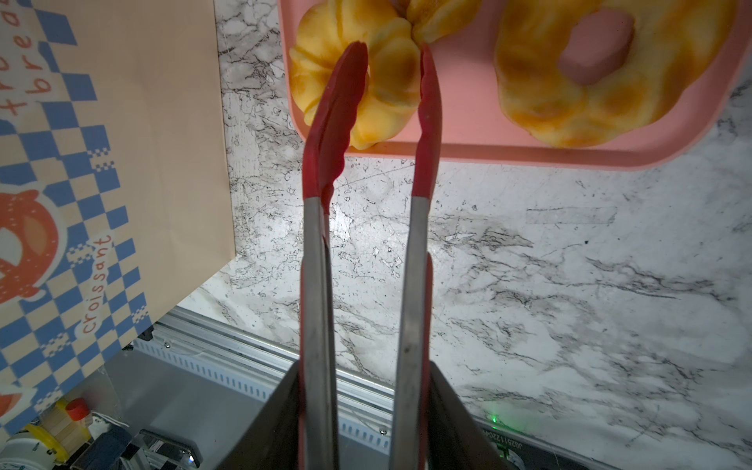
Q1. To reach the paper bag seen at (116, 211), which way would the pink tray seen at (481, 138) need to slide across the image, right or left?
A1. Left.

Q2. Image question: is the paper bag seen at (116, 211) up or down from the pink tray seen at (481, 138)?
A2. Down.

